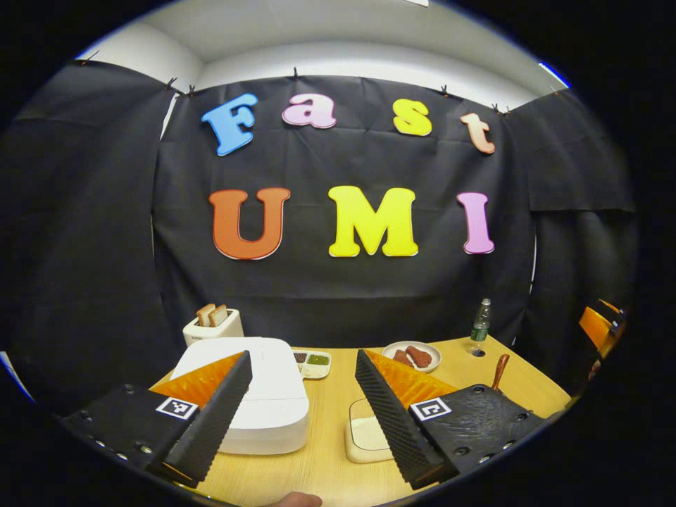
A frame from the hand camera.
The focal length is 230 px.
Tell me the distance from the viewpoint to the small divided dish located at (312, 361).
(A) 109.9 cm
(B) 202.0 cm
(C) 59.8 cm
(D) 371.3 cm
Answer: C
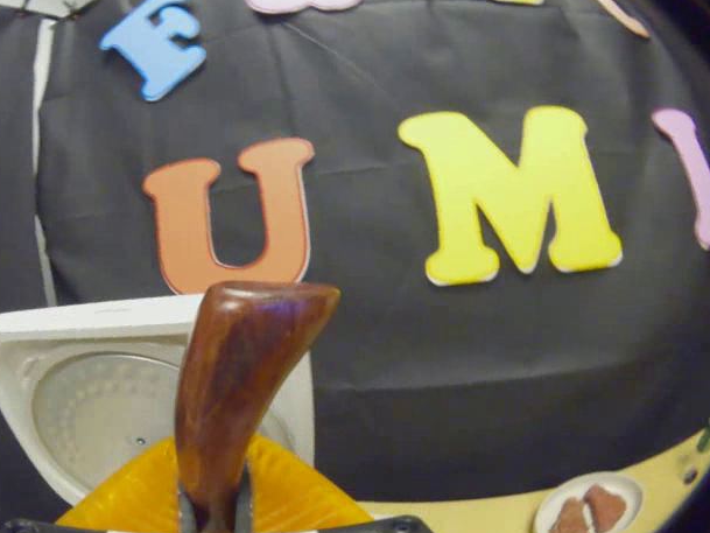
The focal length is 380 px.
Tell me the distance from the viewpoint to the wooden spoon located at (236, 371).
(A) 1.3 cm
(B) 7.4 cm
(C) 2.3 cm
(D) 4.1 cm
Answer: B
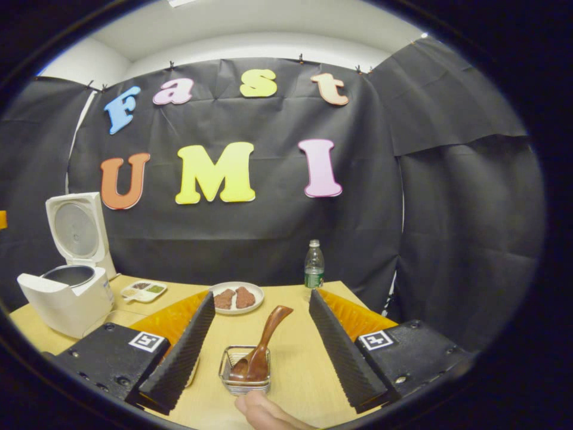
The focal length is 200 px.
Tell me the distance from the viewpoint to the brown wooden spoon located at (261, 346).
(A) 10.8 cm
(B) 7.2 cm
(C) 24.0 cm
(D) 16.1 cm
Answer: C
